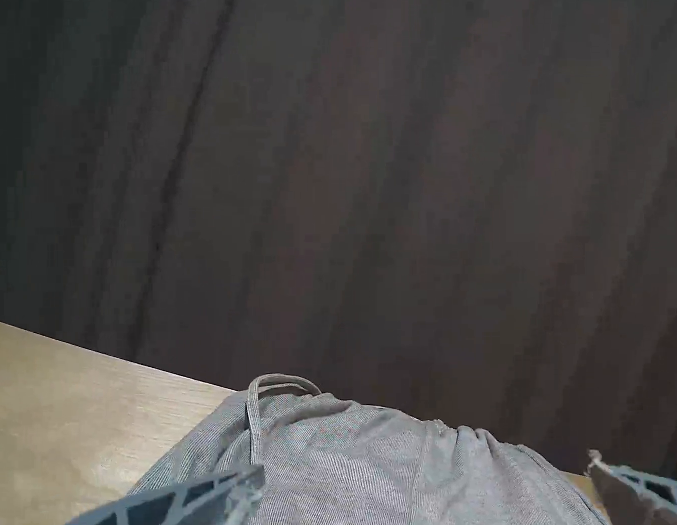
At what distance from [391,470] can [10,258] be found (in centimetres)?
106.2

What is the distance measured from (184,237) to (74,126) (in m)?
0.314

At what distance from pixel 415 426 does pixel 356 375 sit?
71.4 centimetres

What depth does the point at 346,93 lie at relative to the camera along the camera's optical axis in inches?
41.48

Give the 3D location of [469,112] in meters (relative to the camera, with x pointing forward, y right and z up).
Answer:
(1.055, 0.274, 0.330)

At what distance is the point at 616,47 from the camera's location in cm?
101.8

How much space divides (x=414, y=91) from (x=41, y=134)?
30.42 inches

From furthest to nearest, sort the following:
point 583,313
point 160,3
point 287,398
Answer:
1. point 583,313
2. point 160,3
3. point 287,398

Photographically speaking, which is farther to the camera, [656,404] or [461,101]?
[656,404]

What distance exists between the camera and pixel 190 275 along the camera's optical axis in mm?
1118

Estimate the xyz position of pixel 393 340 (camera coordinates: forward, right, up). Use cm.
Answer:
(114.4, 12.2, -17.6)

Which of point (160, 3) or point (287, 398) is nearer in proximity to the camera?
point (287, 398)

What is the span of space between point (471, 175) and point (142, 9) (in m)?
0.748

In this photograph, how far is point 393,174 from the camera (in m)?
1.079

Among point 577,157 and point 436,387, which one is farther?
point 436,387

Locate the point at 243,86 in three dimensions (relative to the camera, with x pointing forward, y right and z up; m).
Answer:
(1.049, -0.193, 0.355)

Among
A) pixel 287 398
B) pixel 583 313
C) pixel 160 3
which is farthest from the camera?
pixel 583 313

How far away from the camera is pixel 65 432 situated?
342 millimetres

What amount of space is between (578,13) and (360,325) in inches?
33.47

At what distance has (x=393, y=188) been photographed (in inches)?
42.70

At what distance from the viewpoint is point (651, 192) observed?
41.72 inches

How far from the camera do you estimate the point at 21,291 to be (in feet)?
3.675

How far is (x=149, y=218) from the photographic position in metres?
1.092
